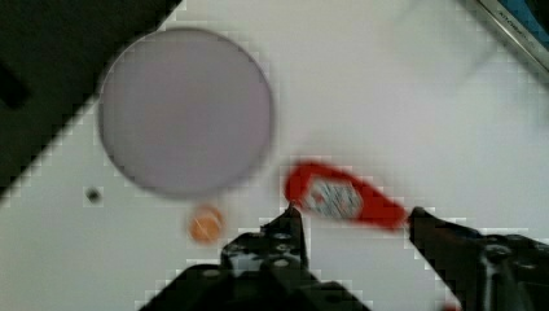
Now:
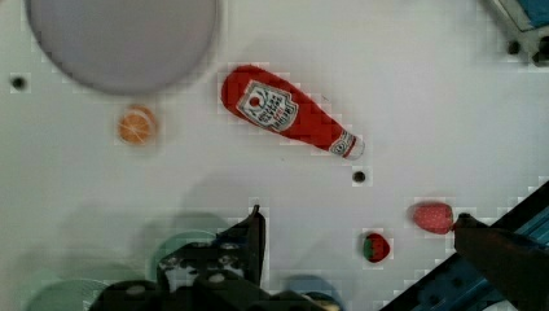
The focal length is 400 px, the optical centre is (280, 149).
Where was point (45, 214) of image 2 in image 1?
out of view
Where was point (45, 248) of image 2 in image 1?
out of view
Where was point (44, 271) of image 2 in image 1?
out of view
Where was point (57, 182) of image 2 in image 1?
out of view
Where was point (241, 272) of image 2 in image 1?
on the gripper
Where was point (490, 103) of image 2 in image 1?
out of view
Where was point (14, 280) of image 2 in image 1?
out of view
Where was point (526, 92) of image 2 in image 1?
out of view
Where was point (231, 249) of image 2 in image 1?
on the gripper
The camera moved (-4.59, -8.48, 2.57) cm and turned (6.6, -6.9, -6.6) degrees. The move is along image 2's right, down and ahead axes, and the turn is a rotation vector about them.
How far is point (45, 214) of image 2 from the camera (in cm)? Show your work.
In image 1: out of view, so can't triangulate
Estimated depth ≈ 48.4 cm
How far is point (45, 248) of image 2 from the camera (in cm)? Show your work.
In image 1: out of view, so can't triangulate
Estimated depth ≈ 48.9 cm
